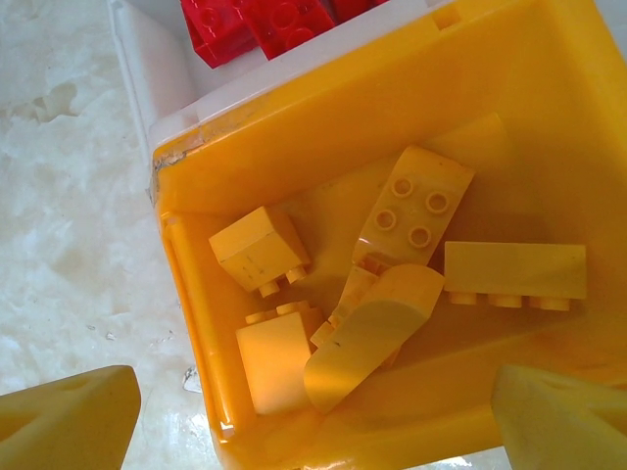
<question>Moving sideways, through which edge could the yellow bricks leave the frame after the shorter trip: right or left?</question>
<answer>right</answer>
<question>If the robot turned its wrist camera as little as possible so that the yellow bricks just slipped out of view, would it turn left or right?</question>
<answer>left</answer>
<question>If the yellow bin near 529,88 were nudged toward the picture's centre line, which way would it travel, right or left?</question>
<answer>left</answer>
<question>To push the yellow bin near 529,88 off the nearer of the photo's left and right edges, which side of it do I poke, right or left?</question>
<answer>left</answer>
